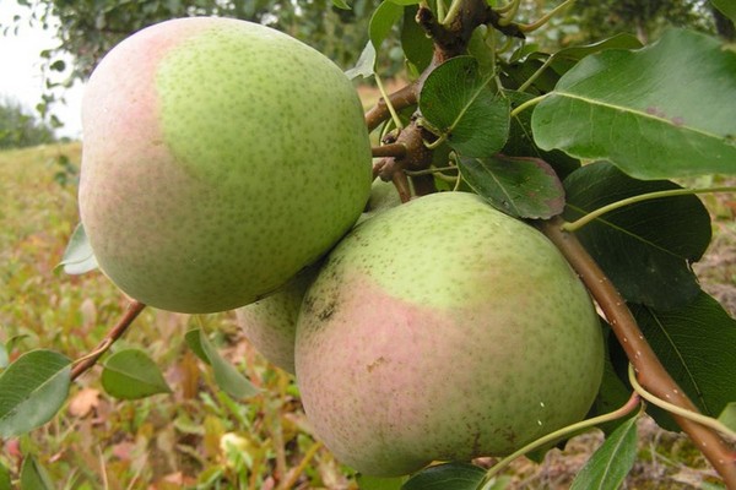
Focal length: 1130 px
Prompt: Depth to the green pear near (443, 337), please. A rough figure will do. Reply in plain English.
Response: Roughly 27 centimeters.

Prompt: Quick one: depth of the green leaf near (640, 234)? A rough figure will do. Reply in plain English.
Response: About 31 centimeters.

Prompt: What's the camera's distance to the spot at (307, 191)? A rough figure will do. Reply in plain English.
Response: The camera is 29 centimeters from the spot at (307, 191).

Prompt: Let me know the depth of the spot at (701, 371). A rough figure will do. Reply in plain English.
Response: Close to 31 centimeters.

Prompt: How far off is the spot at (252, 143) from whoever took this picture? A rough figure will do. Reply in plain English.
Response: Around 28 centimeters.

